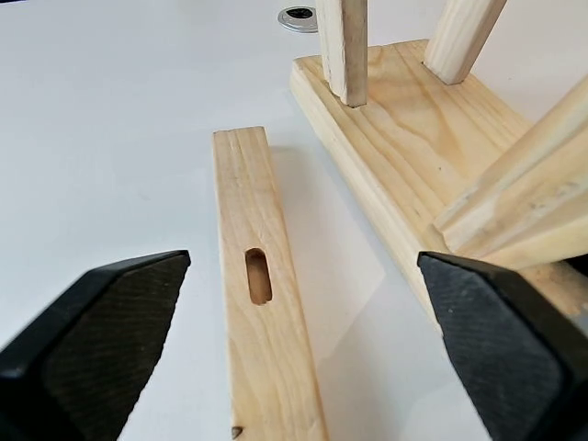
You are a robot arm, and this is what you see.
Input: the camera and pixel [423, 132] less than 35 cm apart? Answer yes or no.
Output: Yes.
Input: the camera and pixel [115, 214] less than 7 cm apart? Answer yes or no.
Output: No.
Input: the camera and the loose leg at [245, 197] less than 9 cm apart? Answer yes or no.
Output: No.
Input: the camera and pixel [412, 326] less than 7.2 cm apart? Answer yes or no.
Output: No.
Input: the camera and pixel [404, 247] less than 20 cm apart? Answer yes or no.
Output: Yes.
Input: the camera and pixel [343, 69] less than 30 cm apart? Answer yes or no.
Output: Yes.
